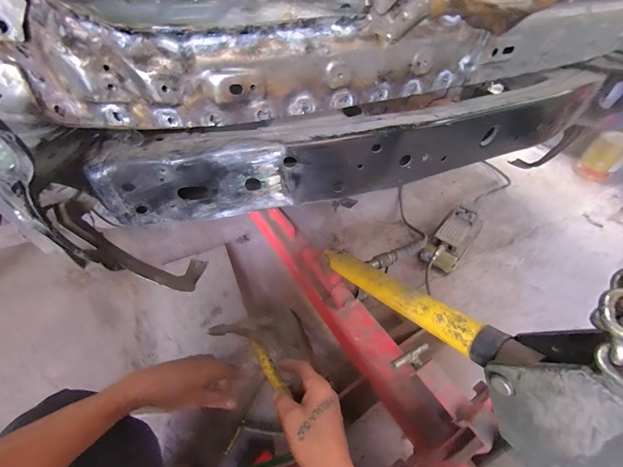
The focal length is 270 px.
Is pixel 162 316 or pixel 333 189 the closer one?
pixel 333 189

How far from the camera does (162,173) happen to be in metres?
0.357

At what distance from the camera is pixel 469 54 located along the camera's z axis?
1.273ft

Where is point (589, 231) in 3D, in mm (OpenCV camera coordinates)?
(1243, -7, 1227)

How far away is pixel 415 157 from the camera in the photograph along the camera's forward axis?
0.414m

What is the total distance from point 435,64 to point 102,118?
17.04 inches

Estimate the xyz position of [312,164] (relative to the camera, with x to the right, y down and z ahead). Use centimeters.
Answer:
(0.1, -9.9, 39.0)

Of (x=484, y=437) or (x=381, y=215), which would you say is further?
(x=381, y=215)

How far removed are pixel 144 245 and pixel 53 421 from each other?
91.5 centimetres

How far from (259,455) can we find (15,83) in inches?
32.83

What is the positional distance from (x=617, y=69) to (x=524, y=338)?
24.69 inches

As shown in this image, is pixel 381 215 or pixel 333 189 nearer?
pixel 333 189

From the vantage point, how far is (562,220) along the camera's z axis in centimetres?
126.4

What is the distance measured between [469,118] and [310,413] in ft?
1.450

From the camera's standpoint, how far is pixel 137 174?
0.351 metres

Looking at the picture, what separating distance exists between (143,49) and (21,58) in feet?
0.428

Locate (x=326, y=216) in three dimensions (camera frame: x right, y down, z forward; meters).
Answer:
(0.067, -0.077, 1.225)

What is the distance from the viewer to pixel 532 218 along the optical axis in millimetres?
1263

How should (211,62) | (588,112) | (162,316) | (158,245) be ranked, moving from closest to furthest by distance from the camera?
(211,62)
(588,112)
(162,316)
(158,245)

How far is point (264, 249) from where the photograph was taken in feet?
3.803

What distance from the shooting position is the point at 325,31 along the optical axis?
312mm

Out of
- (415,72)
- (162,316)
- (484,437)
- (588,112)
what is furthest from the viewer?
(162,316)

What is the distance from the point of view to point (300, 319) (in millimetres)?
887
